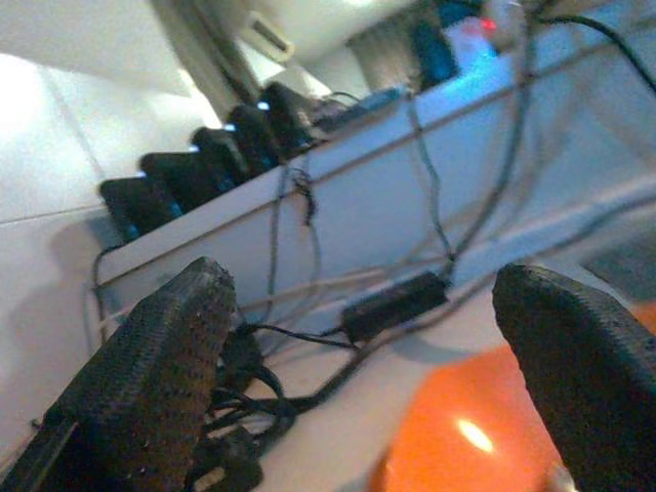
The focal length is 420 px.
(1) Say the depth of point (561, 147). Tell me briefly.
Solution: 18.5 inches or so.
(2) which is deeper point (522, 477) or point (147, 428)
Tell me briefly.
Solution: Point (522, 477).
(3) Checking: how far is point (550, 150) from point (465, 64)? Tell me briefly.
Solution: Roughly 6.0 inches.
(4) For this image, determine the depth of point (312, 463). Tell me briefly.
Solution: 13.0 inches from the camera.
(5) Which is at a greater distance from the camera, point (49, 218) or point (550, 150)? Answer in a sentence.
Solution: I'd go with point (49, 218).
